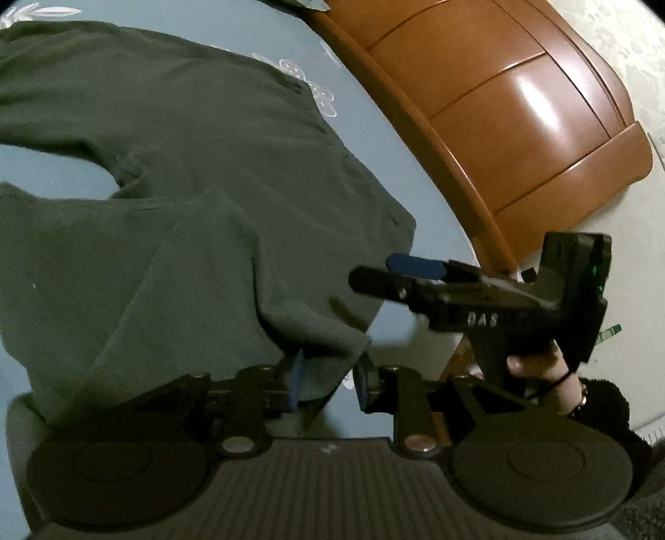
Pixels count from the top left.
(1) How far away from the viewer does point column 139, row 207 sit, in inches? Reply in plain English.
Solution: In this image, the depth of point column 139, row 207 is roughly 5.7 in.
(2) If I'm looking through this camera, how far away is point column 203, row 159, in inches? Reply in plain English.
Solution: Judging by eye, point column 203, row 159 is 7.7 in from the camera.
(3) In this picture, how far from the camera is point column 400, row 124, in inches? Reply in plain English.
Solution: The distance between the lens and point column 400, row 124 is 25.1 in.
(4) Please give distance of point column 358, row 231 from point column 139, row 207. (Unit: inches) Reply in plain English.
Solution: The 3D distance between point column 358, row 231 and point column 139, row 207 comes to 8.0 in.
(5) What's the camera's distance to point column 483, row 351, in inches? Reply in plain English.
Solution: From the lens, point column 483, row 351 is about 7.7 in away.
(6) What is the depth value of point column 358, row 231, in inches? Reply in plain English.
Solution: The camera is separated from point column 358, row 231 by 11.7 in.
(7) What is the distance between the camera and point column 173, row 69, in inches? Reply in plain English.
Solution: The z-distance from the camera to point column 173, row 69 is 8.4 in.
